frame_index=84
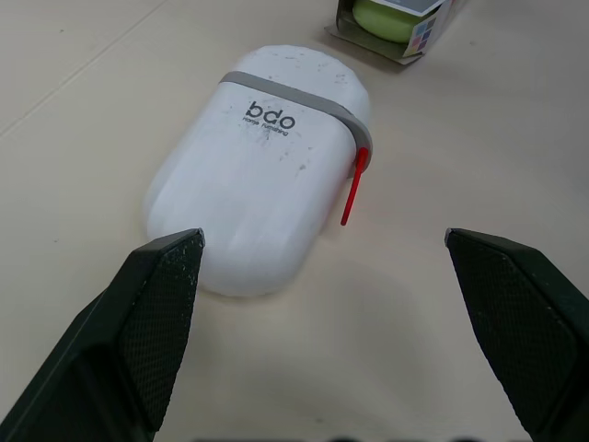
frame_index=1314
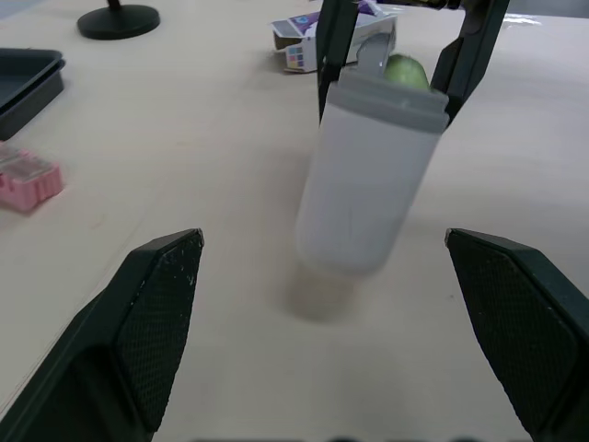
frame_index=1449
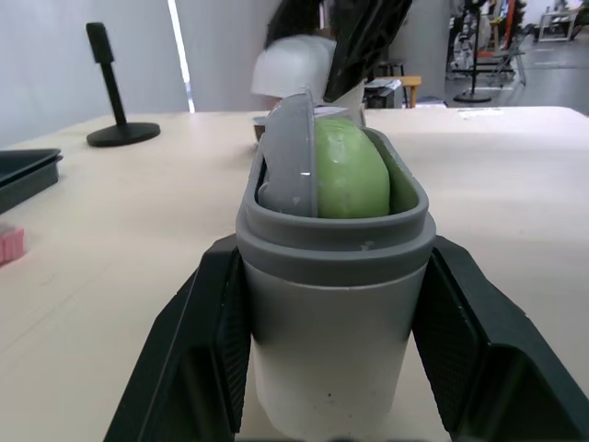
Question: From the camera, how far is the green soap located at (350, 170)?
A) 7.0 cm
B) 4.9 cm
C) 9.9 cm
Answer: A

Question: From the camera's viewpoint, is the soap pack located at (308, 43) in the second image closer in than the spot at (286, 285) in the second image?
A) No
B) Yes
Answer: A

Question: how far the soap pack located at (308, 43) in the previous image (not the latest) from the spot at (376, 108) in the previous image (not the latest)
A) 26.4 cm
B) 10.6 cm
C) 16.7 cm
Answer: A

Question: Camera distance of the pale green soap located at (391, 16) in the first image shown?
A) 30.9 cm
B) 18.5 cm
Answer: B

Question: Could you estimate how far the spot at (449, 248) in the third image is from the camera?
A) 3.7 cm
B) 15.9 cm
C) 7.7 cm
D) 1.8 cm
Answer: C

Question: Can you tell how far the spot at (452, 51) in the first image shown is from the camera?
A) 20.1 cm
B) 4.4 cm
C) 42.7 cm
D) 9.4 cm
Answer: A

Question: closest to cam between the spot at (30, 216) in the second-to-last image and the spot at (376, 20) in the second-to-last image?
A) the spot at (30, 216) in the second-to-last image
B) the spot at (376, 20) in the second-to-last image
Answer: A

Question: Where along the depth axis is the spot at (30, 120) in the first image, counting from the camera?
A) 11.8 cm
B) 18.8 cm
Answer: B

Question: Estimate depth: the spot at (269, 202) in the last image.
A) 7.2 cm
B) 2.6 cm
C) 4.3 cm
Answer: A

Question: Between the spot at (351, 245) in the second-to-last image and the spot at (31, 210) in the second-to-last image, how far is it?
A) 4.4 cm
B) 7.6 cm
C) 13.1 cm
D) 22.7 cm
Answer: D

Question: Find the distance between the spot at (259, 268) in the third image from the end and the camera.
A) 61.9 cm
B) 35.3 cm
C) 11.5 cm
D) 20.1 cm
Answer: C

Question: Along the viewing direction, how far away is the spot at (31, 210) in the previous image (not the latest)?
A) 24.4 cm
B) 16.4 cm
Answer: A

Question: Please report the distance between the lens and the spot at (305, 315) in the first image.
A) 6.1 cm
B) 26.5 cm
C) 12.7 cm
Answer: C

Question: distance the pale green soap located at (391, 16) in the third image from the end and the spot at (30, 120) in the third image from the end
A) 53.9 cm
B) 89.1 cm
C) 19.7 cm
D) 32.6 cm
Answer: C

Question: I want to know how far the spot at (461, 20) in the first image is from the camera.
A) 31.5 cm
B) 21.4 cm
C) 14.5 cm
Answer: B

